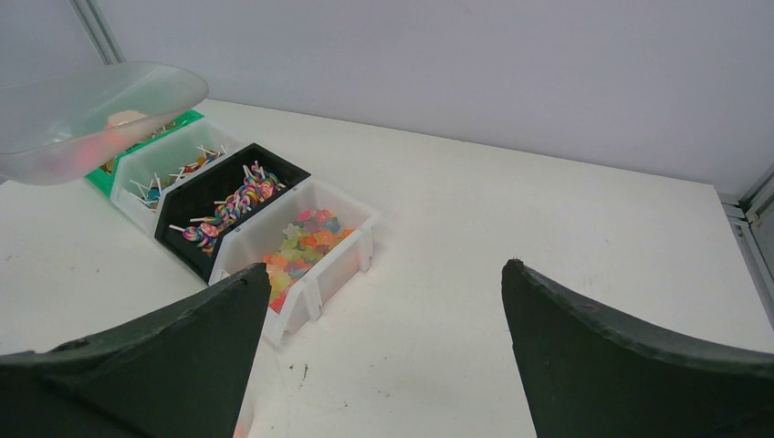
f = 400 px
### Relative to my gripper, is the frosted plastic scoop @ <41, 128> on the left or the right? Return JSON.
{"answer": "left"}

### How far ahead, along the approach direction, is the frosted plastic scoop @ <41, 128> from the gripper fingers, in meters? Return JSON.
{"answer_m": 0.074}

